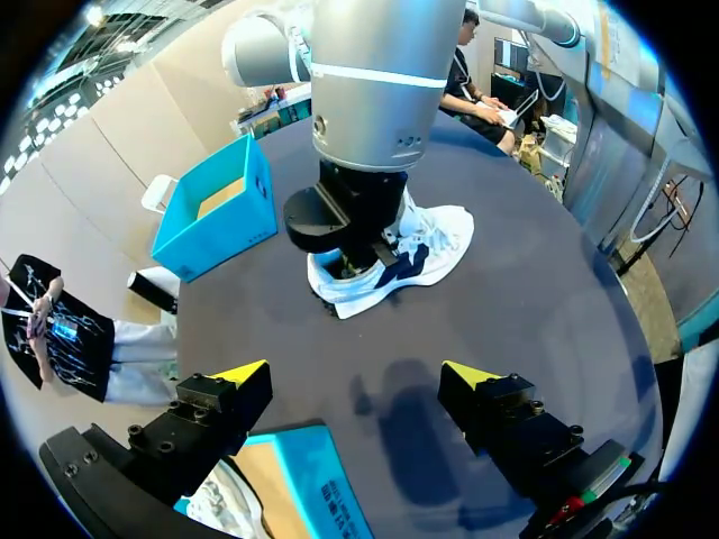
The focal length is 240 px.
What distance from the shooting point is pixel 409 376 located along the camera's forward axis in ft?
1.035

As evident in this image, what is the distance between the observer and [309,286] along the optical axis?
16.84 inches

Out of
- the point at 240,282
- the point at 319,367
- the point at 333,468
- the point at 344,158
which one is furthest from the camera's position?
the point at 240,282

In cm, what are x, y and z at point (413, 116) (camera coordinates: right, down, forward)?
(3.7, -10.3, 12.6)

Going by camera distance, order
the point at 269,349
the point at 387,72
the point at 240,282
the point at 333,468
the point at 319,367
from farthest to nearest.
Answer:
the point at 240,282, the point at 269,349, the point at 319,367, the point at 333,468, the point at 387,72

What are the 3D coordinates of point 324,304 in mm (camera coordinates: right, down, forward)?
(-57, 51, 403)

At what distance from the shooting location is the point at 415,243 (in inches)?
12.61

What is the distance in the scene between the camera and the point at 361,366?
13.33 inches

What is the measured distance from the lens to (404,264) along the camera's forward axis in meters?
0.333

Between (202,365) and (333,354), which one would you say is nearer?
(333,354)

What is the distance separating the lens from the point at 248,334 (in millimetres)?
408

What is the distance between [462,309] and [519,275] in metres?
0.129

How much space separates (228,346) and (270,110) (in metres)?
1.692

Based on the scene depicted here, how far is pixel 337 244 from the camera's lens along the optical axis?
0.223 meters

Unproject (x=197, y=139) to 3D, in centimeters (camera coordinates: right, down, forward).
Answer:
(-181.4, -153.2, 190.9)

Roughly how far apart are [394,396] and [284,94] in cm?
199.8

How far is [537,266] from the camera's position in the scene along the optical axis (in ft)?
1.123

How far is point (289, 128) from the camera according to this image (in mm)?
848

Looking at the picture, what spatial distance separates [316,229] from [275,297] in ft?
0.888

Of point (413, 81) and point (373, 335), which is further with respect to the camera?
point (373, 335)

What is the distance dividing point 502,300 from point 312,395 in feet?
1.110

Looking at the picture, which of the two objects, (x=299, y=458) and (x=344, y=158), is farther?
(x=299, y=458)

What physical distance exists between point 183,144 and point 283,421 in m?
2.874
